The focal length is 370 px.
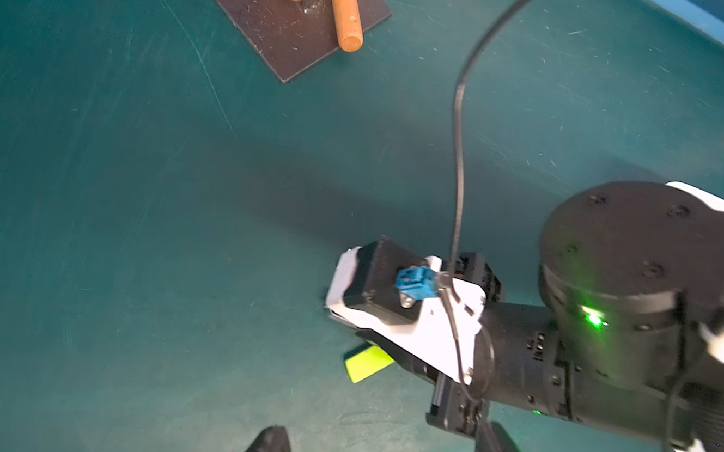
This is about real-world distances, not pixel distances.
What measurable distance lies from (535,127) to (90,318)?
421 mm

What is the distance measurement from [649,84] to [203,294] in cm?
56.6

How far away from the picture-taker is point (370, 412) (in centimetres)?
29.3

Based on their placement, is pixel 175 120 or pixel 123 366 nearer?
pixel 123 366

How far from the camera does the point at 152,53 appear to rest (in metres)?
0.29

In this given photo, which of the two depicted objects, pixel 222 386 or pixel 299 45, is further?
pixel 299 45

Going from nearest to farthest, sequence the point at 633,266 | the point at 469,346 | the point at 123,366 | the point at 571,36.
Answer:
1. the point at 633,266
2. the point at 469,346
3. the point at 123,366
4. the point at 571,36

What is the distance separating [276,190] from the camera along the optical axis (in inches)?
11.88

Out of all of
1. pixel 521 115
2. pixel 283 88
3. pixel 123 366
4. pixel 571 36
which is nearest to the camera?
pixel 123 366

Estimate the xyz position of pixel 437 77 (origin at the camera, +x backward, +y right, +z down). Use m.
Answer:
(-0.361, 0.077, -0.141)

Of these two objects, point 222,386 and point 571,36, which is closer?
point 222,386

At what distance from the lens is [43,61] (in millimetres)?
274

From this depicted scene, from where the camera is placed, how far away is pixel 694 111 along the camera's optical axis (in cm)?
46.2

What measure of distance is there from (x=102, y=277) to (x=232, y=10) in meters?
0.22

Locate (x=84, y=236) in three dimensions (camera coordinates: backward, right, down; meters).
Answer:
(-0.264, -0.188, 0.006)

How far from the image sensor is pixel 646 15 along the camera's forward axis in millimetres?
470

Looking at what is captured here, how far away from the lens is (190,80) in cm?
29.8

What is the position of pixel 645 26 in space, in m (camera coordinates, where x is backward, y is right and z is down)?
(-0.465, 0.390, -0.257)

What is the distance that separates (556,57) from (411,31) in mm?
188

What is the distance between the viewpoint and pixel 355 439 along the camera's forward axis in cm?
28.8

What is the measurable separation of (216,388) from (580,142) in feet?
1.39

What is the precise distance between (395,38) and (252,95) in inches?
5.94

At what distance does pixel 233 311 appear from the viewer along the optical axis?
0.28m
